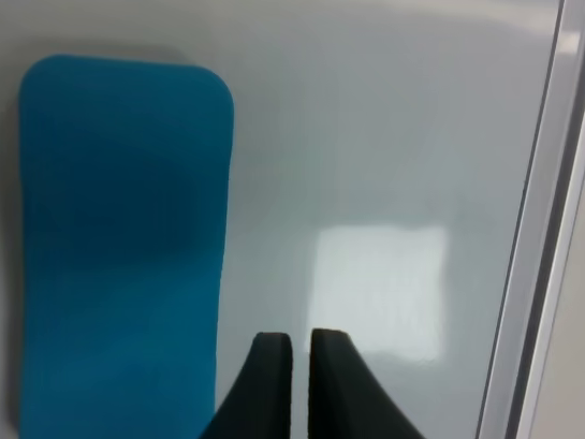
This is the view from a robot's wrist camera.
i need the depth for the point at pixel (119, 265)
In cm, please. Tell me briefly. It's 17.4 cm away.
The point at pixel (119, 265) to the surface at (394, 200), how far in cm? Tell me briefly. Around 8.9 cm, point to point.
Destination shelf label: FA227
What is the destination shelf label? The destination shelf label is FA227.
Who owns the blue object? Can't tell from the photo.
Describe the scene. A blue, rounded rectangular object sits on the left against a smooth, pale grey-white surface. A light-coloured strip with dark edges runs down the right side, and two dark gripper fingers reach in from the bottom. A bright patch of light shows on the pale surface.
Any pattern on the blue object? No, it looks plain blue with no visible pattern or markings.
